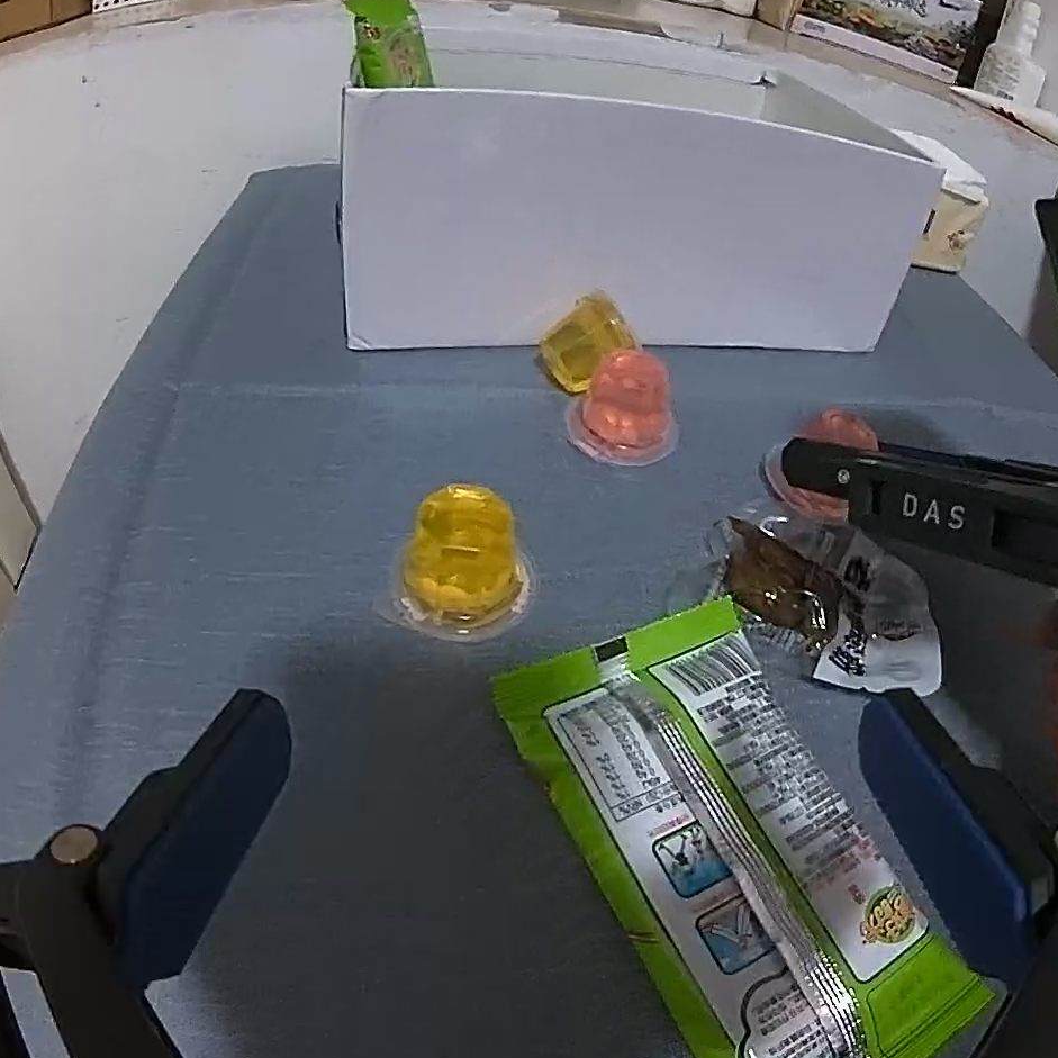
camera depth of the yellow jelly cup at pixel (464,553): 8 in
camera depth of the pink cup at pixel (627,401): 10 in
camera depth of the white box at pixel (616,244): 11 in
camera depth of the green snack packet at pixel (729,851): 6 in
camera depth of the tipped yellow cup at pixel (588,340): 11 in
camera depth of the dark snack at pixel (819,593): 9 in
